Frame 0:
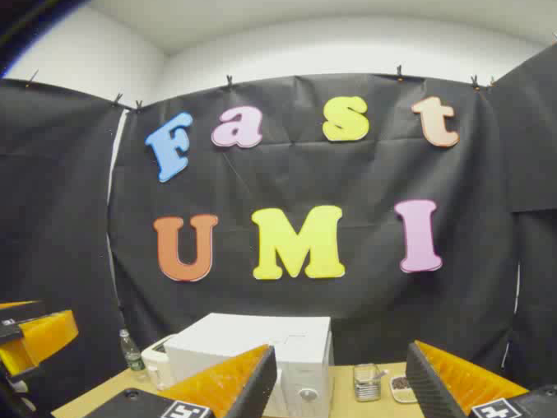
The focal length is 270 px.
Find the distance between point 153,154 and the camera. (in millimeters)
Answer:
1162
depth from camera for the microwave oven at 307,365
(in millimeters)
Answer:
463
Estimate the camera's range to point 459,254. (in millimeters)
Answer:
818
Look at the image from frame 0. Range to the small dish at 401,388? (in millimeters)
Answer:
534
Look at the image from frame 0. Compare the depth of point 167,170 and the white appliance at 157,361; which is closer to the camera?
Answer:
white appliance at 157,361
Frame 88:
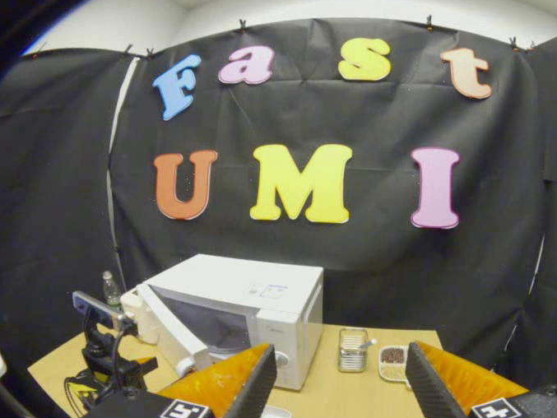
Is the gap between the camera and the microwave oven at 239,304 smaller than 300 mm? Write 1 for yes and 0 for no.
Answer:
0
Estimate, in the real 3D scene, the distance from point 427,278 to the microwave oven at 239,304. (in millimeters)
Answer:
659
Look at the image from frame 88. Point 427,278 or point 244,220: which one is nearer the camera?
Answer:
point 427,278
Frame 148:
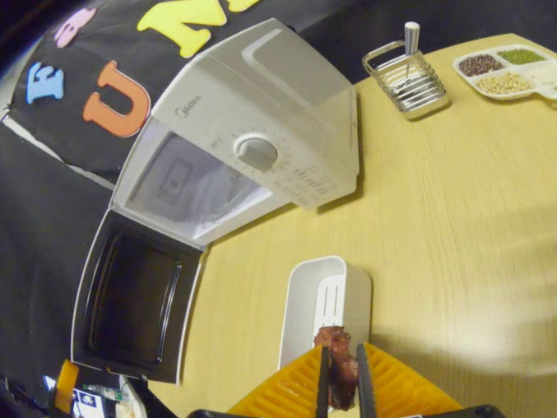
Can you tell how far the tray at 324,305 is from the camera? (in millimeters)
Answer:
249
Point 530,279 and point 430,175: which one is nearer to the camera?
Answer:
point 530,279
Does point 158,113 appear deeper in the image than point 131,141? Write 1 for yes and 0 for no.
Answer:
0
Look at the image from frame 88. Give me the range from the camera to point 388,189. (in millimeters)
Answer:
825
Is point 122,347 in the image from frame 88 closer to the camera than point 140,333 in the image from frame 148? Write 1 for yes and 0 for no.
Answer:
0
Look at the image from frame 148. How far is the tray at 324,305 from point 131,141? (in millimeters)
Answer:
975
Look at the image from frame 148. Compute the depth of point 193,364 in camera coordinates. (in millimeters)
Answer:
407
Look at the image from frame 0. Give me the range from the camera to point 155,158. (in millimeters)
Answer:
1169
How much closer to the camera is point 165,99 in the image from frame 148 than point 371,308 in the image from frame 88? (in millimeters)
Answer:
634
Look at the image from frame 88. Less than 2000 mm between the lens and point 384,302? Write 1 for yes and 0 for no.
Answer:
1
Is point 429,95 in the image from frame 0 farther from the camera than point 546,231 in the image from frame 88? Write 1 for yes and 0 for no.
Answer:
1
